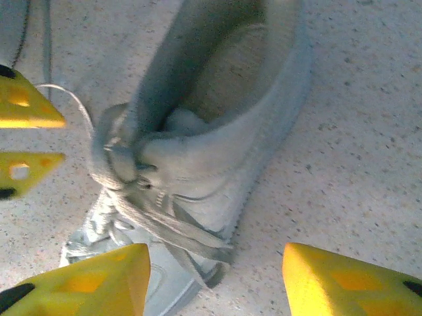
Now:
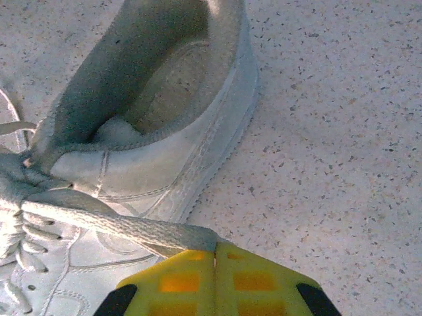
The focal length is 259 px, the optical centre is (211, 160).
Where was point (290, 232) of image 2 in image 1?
[351, 208]
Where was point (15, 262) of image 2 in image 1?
[109, 238]
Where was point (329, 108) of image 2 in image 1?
[388, 79]
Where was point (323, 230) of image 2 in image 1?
[387, 204]
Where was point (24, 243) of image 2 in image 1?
[115, 221]
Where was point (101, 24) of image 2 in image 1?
[151, 21]
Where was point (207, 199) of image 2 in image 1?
[264, 179]
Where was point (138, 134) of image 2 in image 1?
[202, 121]
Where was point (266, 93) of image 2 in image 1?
[318, 70]
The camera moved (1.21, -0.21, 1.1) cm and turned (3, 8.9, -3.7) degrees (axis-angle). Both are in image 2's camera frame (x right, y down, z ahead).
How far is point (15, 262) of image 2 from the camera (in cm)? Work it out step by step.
In image 1: (109, 238)
Lens distortion: small
With the camera's turn undone = (109, 238) rotated by (-3, -8.9, 3.7) degrees = (51, 251)
Shift in x = 51 - 15 = 36 px
Pixels from centre = 51 - 211 = -160 px
Depth = (focal length * move right - pixels from centre * move ahead) / shift = (259 * 1.21 - (-160) * 1.1) / 36 = (313.39 - (-176)) / 36 = 489.39 / 36 = 13.6 cm
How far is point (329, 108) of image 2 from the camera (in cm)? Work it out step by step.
In image 1: (388, 79)
Lens distortion: small
With the camera's turn undone = (388, 79) rotated by (-3, -8.9, 3.7) degrees = (336, 109)
Shift in x = 336 - 329 = 7 px, too small to triangulate
Depth ≈ 19.1 cm
